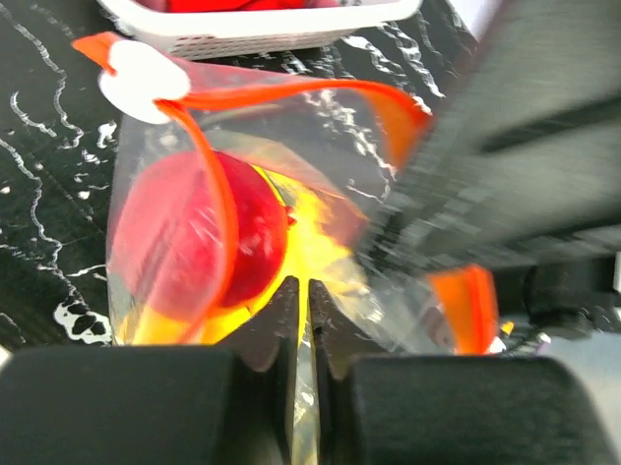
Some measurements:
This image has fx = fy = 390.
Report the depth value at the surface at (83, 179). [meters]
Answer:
Depth: 0.292 m.
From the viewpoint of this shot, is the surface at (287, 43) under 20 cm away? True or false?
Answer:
False.
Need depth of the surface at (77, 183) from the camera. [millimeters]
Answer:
Close to 290 mm.
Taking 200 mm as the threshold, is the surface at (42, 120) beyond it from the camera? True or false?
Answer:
True.
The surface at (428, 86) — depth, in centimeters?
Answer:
46.7 cm.
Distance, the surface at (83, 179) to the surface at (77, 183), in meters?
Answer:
~0.005 m
